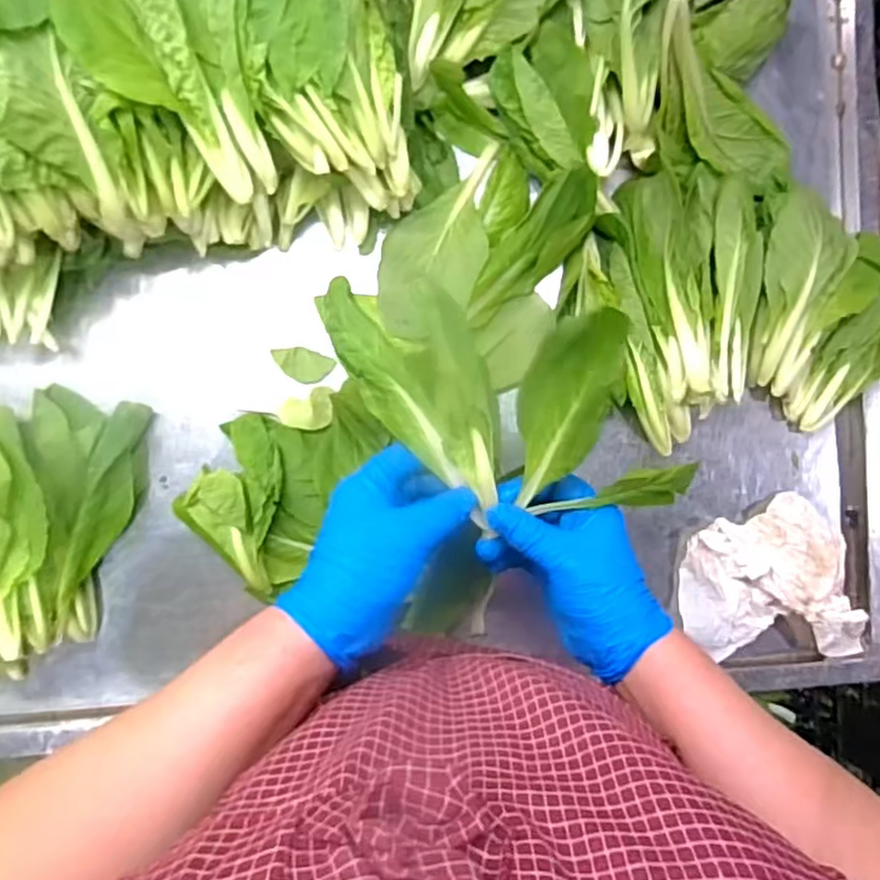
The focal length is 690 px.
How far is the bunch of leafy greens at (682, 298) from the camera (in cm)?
54.6
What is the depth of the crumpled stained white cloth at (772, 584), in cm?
56.9
